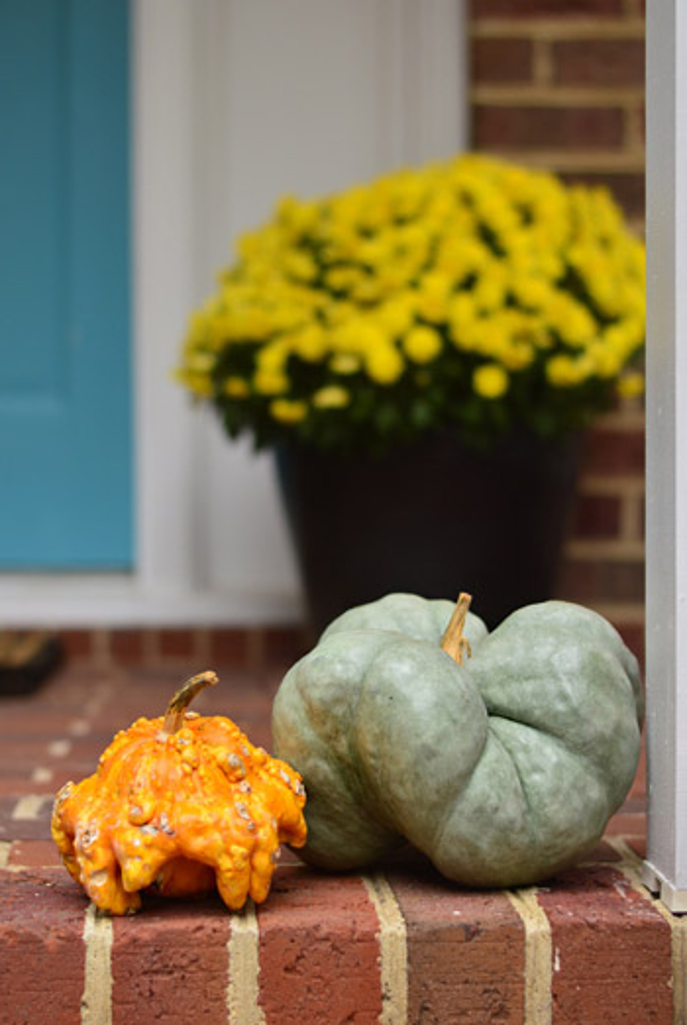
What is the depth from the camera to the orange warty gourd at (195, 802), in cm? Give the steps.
Edge pixels: (52, 815), (304, 815)
Physical size parallel to the image plane ~ 11.9 cm
Apparent size = 304 - 52 = 252 px
Focal length ~ 2680 px
Distance from the camera = focal length * physical size / apparent size = 2680 * 11.9 / 252 = 126.6 cm
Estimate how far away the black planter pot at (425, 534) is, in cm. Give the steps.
Edge pixels: (278, 479), (578, 466)
Physical size parallel to the image plane ~ 22.6 cm
Apparent size = sqrt((578 - 278)**2 + (479 - 466)**2) = 300 px
Distance from the camera = focal length * physical size / apparent size = 2680 * 22.6 / 300 = 201.9 cm
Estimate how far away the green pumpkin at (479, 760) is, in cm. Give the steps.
Edge pixels: (272, 741), (641, 741)
Physical size parallel to the image plane ~ 17.8 cm
Apparent size = 641 - 272 = 369 px
Distance from the camera = focal length * physical size / apparent size = 2680 * 17.8 / 369 = 129.3 cm
